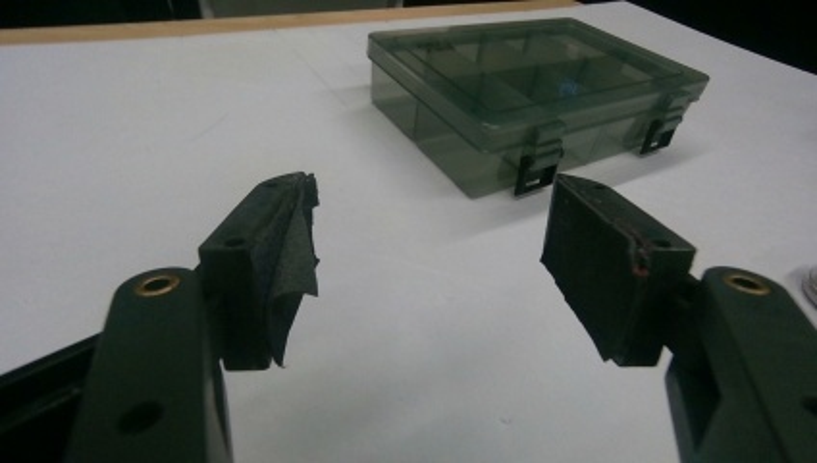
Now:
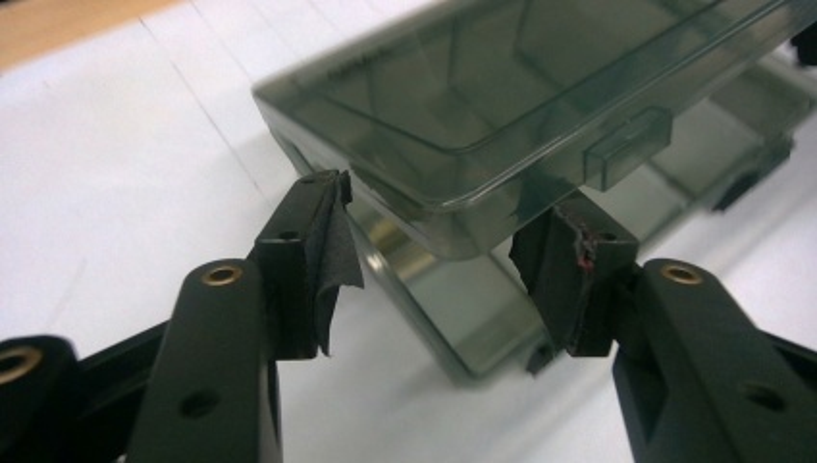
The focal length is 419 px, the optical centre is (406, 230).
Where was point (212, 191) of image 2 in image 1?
[316, 102]
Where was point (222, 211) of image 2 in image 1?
[321, 110]
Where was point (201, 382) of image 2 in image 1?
on the gripper
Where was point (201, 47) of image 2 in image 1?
[313, 46]
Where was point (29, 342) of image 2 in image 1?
on the gripper
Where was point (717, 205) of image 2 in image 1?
[647, 150]
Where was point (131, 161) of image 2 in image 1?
[263, 82]
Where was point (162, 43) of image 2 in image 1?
[287, 41]
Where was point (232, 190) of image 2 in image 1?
[329, 103]
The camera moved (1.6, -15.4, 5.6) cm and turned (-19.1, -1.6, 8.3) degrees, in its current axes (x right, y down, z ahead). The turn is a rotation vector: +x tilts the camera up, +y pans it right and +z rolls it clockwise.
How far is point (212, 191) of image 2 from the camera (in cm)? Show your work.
In image 1: (316, 102)
Lens distortion: small
Corrected for the turn = (316, 102) rotated by (19.1, 1.6, -8.3) degrees = (282, -56)
Disparity in y = -56 − 191 = -247 px
Pixels from centre = -56 − 230 = -286 px
Depth = (focal length × move down − pixels from centre × move ahead) ÷ disparity = (419 × (-15.4) − (-286) × 5.6) ÷ (-247) = (-6452.6 − (-1601.6)) ÷ (-247) = -4851 ÷ (-247) = 19.6 cm
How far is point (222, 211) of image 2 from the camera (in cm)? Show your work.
In image 1: (321, 110)
Lens distortion: small
Corrected for the turn = (321, 110) rotated by (19.1, 1.6, -8.3) degrees = (290, -46)
Disparity in y = -46 − 211 = -257 px
Pixels from centre = -46 − 230 = -276 px
Depth = (focal length × move down − pixels from centre × move ahead) ÷ disparity = (419 × (-15.4) − (-276) × 5.6) ÷ (-257) = (-6452.6 − (-1545.6)) ÷ (-257) = -4907 ÷ (-257) = 19.1 cm
